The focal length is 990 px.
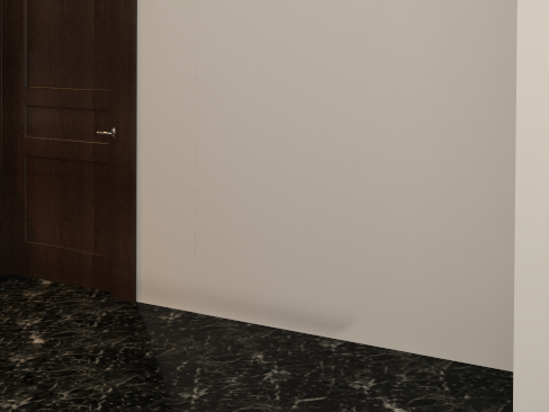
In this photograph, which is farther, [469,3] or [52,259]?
[52,259]

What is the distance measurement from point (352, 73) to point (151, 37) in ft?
3.96

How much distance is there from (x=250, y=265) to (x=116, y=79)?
1266 mm

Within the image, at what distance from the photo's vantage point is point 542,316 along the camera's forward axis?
3.46 meters

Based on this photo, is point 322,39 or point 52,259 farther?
point 52,259

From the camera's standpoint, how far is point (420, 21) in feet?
15.0

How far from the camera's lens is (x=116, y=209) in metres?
5.58

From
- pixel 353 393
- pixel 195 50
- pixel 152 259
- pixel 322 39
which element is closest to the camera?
pixel 353 393

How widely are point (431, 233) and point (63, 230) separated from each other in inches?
91.3

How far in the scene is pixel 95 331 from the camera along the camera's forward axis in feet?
16.7

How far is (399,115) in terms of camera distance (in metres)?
4.69

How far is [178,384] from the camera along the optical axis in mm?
4406

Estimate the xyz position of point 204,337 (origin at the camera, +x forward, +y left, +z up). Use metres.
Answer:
(5.03, 0.35, -0.63)

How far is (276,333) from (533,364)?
183cm

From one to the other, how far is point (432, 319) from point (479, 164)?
76 cm

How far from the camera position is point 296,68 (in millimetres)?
4909

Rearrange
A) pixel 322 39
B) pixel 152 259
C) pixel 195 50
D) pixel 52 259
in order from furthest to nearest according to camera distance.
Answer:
pixel 52 259 → pixel 152 259 → pixel 195 50 → pixel 322 39

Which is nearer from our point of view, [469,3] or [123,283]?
[469,3]

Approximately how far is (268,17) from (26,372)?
2.02 meters

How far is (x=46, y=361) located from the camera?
4.65 m

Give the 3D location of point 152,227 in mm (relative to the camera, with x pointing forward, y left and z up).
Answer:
(5493, 667, -116)

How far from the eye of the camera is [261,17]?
4957 mm

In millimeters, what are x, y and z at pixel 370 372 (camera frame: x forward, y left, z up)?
(4597, -423, -720)
